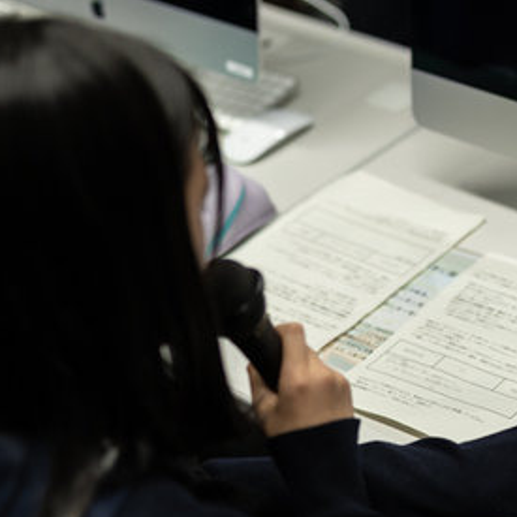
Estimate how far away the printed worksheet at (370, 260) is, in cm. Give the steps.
Opposite edges: (273, 320), (430, 199)
Real size ≈ 22.9 cm
Apparent size = √((430 − 273)² + (320 − 199)²) = 198 px
Focal length ≈ 1290 px
Distance = focal length × real size ÷ apparent size = 1290 × 22.9 ÷ 198 = 149.2 cm
